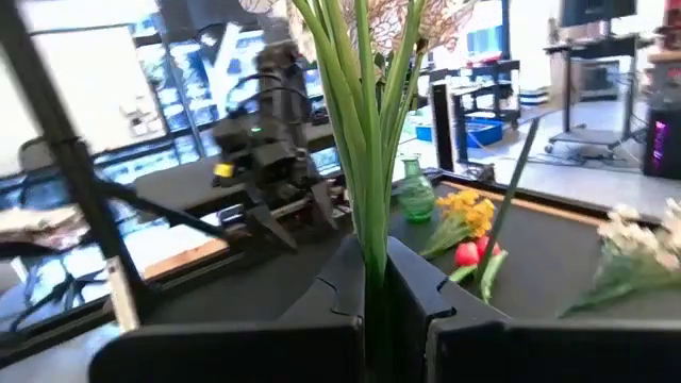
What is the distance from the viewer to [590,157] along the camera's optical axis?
3.278 m

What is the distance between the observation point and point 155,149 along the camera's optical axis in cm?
290.4

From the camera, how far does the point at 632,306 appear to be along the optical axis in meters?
0.406

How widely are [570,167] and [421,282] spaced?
12.197 feet

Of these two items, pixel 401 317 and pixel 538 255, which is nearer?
pixel 401 317

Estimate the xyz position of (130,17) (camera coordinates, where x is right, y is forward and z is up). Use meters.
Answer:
(-1.706, 2.708, 1.364)

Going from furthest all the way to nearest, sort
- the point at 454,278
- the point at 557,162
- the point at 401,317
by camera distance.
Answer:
the point at 557,162 → the point at 454,278 → the point at 401,317

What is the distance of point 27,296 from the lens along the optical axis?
7.907ft

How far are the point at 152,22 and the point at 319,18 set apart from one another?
11.101ft

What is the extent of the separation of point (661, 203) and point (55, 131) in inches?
123.61

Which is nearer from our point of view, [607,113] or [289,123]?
[289,123]

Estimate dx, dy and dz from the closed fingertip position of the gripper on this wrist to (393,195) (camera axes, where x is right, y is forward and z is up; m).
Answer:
(0.108, 0.754, 0.005)

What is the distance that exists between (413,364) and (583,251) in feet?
1.887

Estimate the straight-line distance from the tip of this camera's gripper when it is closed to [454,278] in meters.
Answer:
0.425

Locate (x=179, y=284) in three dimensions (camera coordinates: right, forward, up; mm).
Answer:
(-301, 622, -172)

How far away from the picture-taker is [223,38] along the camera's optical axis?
9.786 ft

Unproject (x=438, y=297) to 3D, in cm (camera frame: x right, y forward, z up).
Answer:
(1.8, 6.7, -2.1)

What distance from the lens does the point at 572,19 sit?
308.7 centimetres

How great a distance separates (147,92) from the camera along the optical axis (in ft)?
9.194

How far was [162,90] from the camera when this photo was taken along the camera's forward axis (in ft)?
9.445

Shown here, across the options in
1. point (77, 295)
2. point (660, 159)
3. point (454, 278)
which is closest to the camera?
point (454, 278)

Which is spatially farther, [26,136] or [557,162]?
[557,162]

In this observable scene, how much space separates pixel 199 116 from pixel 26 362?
2828mm

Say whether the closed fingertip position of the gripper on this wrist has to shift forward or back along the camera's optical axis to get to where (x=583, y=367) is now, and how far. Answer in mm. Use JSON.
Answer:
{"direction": "back", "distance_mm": 73}

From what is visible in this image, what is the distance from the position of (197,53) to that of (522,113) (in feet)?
13.674

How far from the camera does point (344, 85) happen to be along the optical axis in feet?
0.327

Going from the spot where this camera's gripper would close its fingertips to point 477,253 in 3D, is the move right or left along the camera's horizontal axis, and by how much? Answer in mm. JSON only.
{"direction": "right", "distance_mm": 188}
